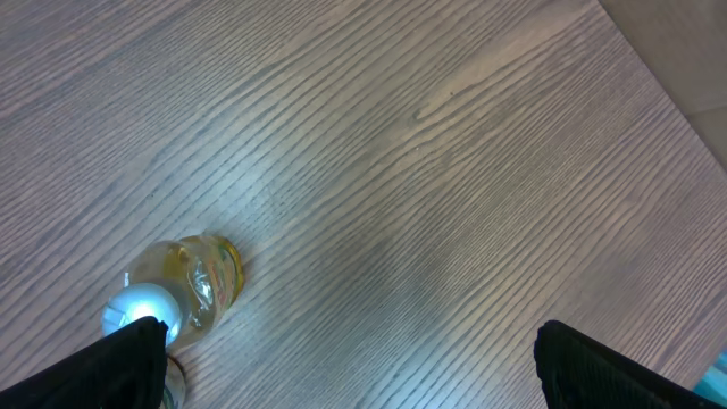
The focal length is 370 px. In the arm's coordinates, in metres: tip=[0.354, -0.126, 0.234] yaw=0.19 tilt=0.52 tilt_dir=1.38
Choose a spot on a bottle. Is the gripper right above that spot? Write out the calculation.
Bottle: pixel (183, 277)
Spot straight below the gripper: (305, 255)
Offset right in the image ≈ -0.070 m
Offset up in the image ≈ 0.001 m
Image right, in the arm's axes = (cos(yaw), sin(yaw)) = (cos(0.19), sin(0.19)) = (0.982, 0.189)
Image up, in the arm's axes = (-sin(yaw), cos(yaw)) = (-0.189, 0.982)
Move = offset right * image right + offset up * image up = -0.070 * (0.982, 0.189) + 0.001 * (-0.189, 0.982) = (-0.069, -0.012) m
Target = tip + move = (0.354, -0.126) + (-0.069, -0.012) = (0.285, -0.138) m
Distance to move = sqrt((-0.069)^2 + (-0.012)^2) = 0.070 m
Lined up (within 0.02 m)? 0.070 >= 0.02, so no
